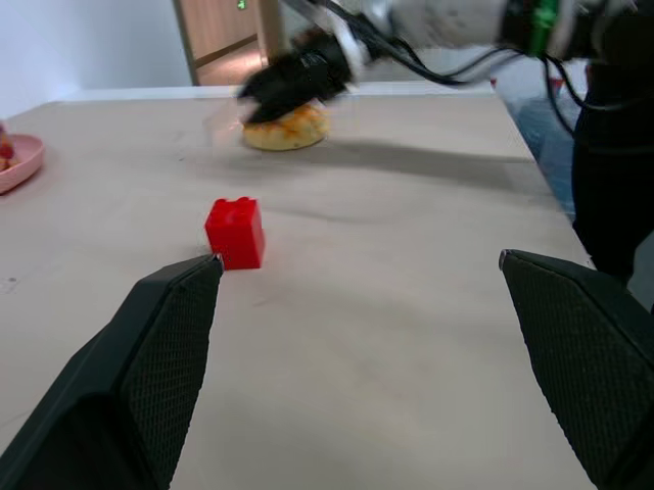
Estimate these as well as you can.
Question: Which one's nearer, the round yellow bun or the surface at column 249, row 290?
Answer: surface at column 249, row 290

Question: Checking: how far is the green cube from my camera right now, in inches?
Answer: not in this picture

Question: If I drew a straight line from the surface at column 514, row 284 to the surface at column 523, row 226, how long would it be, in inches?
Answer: 9.3

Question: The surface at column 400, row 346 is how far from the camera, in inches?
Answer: 8.6

